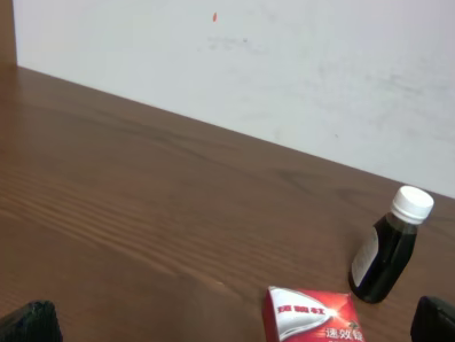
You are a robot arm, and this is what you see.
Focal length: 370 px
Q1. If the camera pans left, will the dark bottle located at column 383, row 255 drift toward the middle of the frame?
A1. No

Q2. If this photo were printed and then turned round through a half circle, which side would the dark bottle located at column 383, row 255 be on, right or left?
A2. Left

